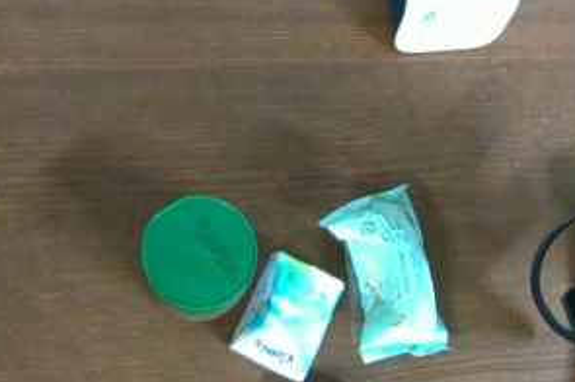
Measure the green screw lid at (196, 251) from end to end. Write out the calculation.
True size ≈ 6.6 cm
Edge pixels: (158, 213), (241, 296)
Size in the image = √((241 − 158)² + (296 − 213)²) = 117 px
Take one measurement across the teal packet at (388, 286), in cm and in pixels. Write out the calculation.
True size ≈ 11.0 cm
Edge pixels: (362, 200), (410, 354)
Size in the image = √((410 − 362)² + (354 − 200)²) = 161 px
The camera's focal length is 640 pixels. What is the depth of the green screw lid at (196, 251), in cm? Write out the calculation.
Distance = focal length × true size / size in the image = 640 × 6.6 / 117 = 36.1 cm
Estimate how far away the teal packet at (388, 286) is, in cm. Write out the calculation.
Distance = focal length × true size / size in the image = 640 × 11.0 / 161 = 43.7 cm
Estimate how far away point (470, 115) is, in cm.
50.4
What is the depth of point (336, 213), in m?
0.437
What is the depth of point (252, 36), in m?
0.478
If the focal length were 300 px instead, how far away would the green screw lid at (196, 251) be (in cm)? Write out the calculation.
Distance = focal length × true size / size in the image = 300 × 6.6 / 117 = 16.9 cm
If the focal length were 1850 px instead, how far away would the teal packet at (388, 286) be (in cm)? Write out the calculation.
Distance = focal length × true size / size in the image = 1850 × 11.0 / 161 = 126.4 cm
